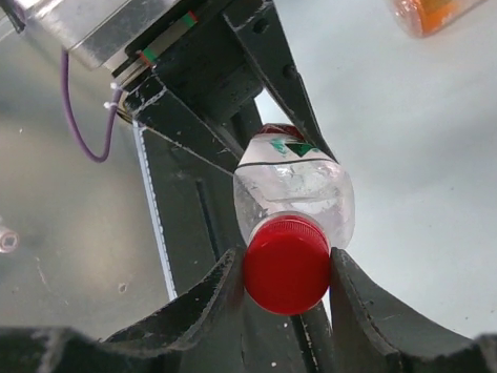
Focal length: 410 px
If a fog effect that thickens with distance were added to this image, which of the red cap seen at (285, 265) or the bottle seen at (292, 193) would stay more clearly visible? the red cap
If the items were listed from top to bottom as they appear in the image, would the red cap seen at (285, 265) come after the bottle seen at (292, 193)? yes
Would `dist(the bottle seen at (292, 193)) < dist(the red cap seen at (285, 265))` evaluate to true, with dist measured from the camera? no
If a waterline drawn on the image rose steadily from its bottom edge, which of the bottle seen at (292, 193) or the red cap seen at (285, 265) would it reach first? the red cap
